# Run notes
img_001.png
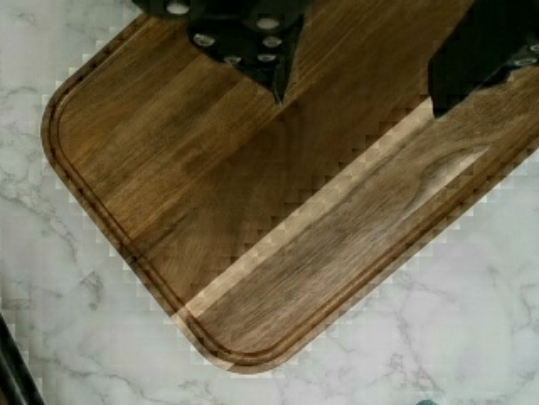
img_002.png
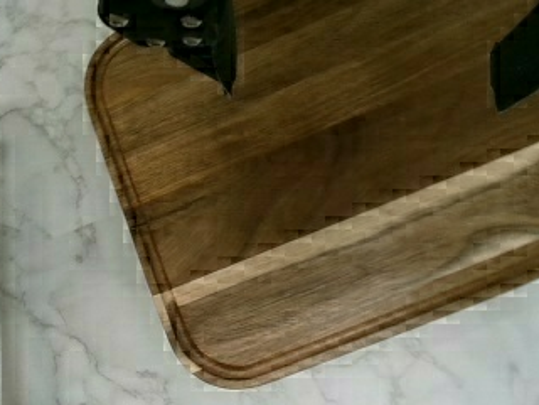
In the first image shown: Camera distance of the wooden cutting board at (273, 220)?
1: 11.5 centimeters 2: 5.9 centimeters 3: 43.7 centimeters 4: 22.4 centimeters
3
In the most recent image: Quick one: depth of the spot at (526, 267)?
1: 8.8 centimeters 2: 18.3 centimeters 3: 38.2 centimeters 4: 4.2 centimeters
3
